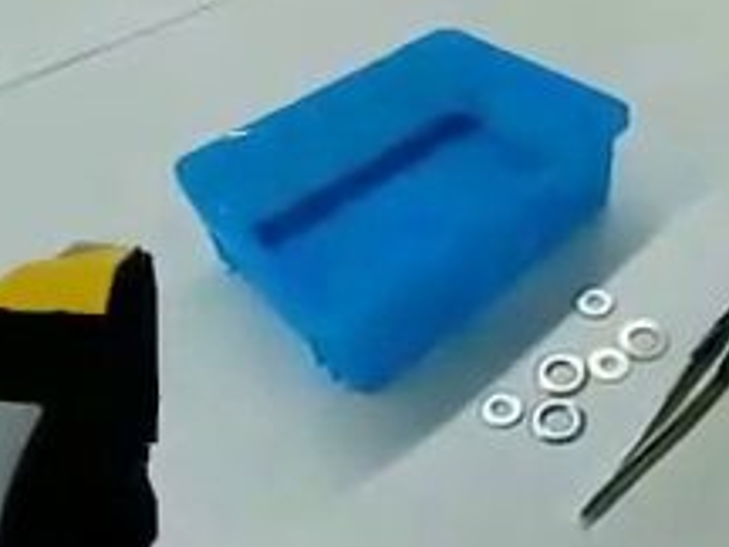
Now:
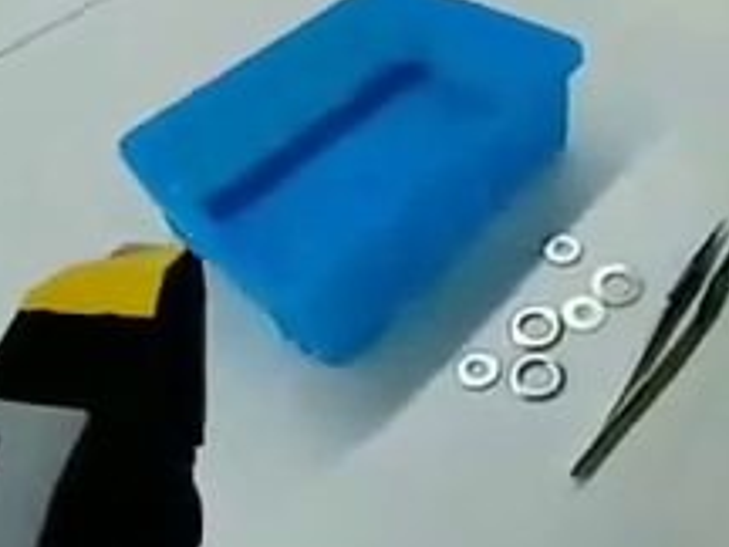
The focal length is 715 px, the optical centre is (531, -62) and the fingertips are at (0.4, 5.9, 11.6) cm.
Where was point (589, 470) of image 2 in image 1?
[598, 512]
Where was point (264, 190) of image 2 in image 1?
[313, 222]
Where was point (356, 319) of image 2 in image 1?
[390, 351]
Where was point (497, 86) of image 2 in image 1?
[545, 141]
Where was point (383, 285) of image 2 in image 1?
[419, 321]
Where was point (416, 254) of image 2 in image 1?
[455, 295]
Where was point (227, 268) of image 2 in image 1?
[269, 293]
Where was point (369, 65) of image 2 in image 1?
[423, 113]
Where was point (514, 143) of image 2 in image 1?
[558, 197]
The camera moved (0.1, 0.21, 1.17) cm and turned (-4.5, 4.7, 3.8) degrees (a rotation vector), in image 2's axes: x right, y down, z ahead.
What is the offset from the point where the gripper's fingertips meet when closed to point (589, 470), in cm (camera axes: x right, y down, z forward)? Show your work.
In image 1: (598, 512)
Lens distortion: too large to triangulate
Depth ≈ 17.7 cm
Right of the camera ≈ 1.8 cm
Down from the camera ≈ 16.6 cm
Offset = (right, down, depth) − fingertips = (1.8, 16.6, 17.7) − (0.4, 5.9, 11.6) = (1.4, 10.7, 6.1) cm
Between the fingers? no
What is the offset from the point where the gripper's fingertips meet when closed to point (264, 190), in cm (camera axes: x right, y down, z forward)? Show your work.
In image 1: (313, 222)
Lens distortion: too large to triangulate
Depth ≈ 28.8 cm
Right of the camera ≈ -11.8 cm
Down from the camera ≈ 11.2 cm
Offset = (right, down, depth) − fingertips = (-11.8, 11.2, 28.8) − (0.4, 5.9, 11.6) = (-12.2, 5.3, 17.2) cm
Between the fingers? no
